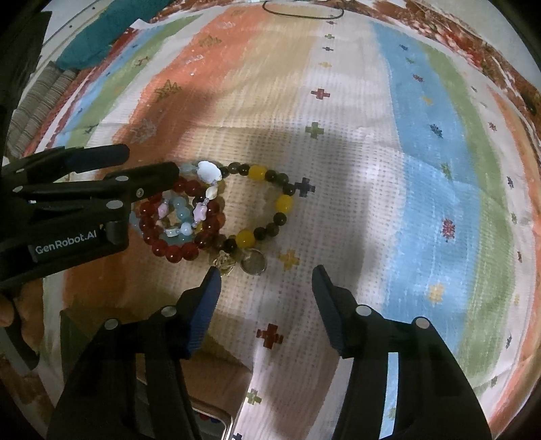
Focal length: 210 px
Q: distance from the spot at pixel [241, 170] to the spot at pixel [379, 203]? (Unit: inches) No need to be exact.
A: 4
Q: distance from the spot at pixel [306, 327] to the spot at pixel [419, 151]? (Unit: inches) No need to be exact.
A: 7
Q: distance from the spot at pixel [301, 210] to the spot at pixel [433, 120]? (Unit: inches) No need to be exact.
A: 8
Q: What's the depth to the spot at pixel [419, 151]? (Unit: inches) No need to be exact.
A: 6
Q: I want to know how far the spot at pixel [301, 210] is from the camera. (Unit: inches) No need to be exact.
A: 6
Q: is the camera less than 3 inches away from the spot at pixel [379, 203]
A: No.
